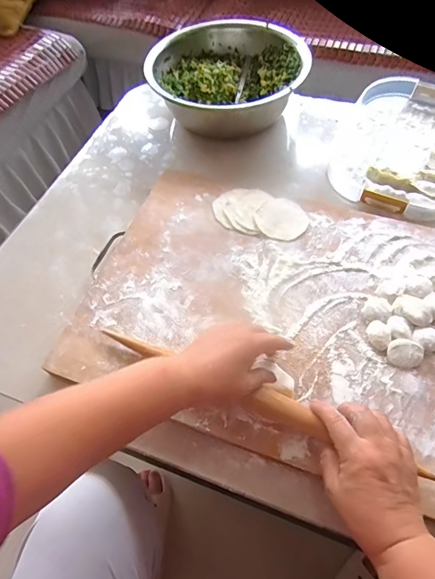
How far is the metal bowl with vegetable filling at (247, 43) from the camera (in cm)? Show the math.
Edge pixels: (143, 69), (310, 69)
Real size ≈ 30.7 cm
Size in pixels = 310 − 143 = 167 px
Focal length ≈ 380 px
Distance from the camera = focal length × real size / size in pixels = 380 × 30.7 / 167 = 69.9 cm
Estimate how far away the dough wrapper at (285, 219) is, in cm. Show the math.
Edge pixels: (254, 220), (309, 220)
Real size ≈ 8.0 cm
Size in pixels = 309 − 254 = 55 px
Distance from the camera = focal length × real size / size in pixels = 380 × 8.0 / 55 = 55.3 cm
